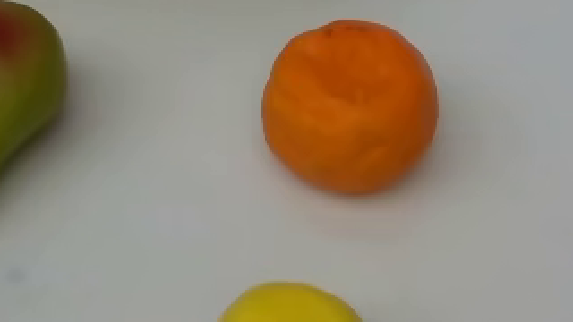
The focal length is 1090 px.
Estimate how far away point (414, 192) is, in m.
0.46
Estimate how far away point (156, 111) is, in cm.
49.8
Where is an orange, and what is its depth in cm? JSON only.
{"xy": [350, 110], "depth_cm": 43.0}
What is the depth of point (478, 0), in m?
0.54
